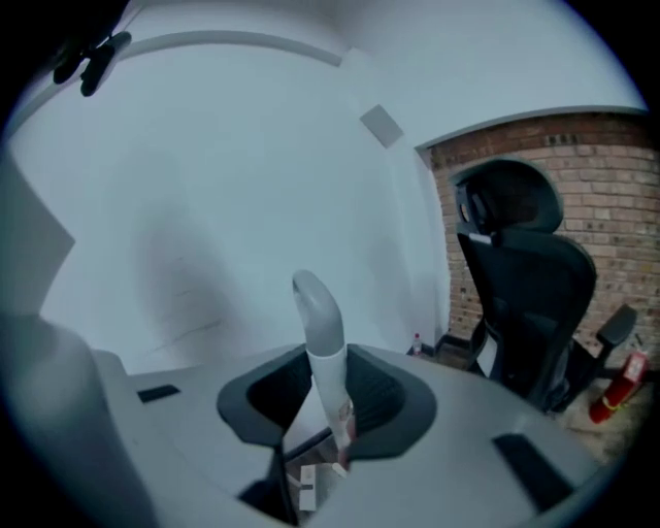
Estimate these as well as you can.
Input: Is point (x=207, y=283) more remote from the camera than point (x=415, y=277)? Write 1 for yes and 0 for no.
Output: 0
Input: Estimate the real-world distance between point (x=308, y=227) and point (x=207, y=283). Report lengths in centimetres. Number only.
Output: 36.7
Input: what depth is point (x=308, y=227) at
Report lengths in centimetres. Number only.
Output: 54.3
